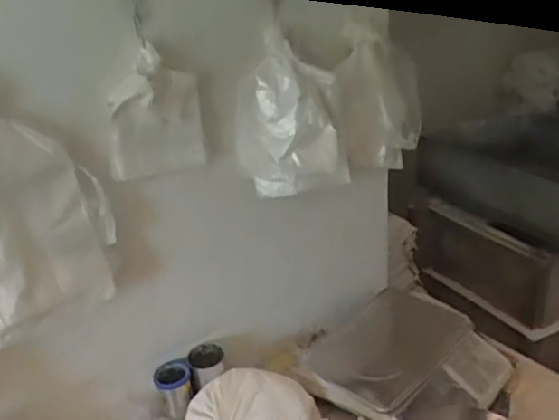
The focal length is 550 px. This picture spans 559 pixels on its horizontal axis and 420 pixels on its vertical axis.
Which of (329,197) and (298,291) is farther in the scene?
(298,291)

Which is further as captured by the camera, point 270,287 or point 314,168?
point 270,287

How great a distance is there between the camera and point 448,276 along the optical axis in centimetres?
163.3

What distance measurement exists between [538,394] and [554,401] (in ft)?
0.100

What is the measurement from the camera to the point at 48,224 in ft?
2.620

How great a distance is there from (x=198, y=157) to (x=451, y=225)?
0.929m

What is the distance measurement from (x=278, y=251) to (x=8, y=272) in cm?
56.2

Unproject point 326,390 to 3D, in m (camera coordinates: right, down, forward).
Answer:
(0.090, 0.342, 1.041)

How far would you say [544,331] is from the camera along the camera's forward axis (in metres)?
1.500

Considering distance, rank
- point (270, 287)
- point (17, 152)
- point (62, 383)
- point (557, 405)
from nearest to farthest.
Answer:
point (17, 152), point (62, 383), point (557, 405), point (270, 287)

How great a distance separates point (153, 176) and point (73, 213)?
159mm

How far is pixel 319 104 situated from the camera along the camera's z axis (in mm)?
983

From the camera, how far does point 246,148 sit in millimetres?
971

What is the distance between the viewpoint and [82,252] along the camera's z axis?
83.5 centimetres

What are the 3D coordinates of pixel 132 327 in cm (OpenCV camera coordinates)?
(-28.3, 22.6, 106.1)

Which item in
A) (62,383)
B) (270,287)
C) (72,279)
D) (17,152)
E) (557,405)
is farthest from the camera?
(270,287)

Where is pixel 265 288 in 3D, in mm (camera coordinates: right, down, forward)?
(-32, 176, 1239)

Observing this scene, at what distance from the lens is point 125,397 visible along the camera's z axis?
104.2 cm

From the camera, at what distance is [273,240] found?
1148 millimetres

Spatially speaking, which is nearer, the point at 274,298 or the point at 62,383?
the point at 62,383

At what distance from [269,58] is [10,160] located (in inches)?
17.59

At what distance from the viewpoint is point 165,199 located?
0.980 metres

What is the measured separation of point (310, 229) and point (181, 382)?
39.3 centimetres
